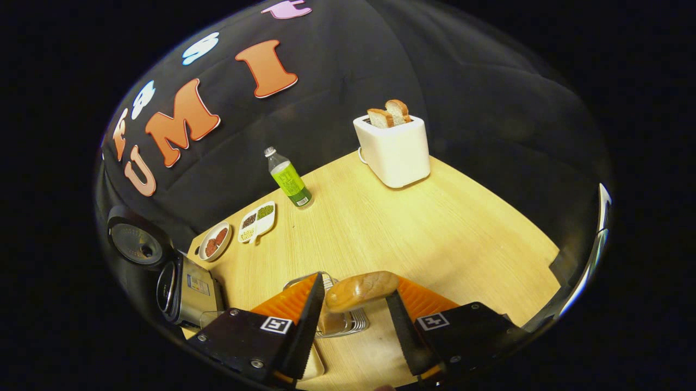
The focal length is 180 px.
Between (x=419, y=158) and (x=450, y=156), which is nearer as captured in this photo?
(x=419, y=158)

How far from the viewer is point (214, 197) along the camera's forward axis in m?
0.603

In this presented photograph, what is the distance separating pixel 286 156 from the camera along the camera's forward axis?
2.023 ft

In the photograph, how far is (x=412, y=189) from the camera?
0.379 meters

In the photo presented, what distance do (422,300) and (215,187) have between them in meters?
0.799

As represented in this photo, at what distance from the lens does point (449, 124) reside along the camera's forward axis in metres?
0.559

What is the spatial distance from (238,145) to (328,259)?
56.1 centimetres

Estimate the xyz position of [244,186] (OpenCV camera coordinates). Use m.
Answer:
(-0.433, -0.063, 0.627)

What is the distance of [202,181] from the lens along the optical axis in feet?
1.763

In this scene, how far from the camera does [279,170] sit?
396mm

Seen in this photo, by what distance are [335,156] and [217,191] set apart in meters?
0.547

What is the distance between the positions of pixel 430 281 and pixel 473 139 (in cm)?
61.4

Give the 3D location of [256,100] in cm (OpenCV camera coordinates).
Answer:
(-32.5, -39.4, 44.8)

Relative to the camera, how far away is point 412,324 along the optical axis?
6.5cm

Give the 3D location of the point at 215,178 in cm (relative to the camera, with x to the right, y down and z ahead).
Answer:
(-55.3, -10.1, 55.7)

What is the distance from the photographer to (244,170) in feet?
1.933

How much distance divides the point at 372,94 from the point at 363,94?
3.6 centimetres

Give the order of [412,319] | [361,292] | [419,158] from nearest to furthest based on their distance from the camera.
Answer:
1. [412,319]
2. [361,292]
3. [419,158]

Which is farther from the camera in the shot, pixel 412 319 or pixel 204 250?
pixel 204 250

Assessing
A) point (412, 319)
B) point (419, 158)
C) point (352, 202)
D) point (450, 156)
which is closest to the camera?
point (412, 319)

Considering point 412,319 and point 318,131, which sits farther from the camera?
point 318,131

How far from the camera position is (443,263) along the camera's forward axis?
0.225m

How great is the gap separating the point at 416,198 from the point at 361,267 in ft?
0.659
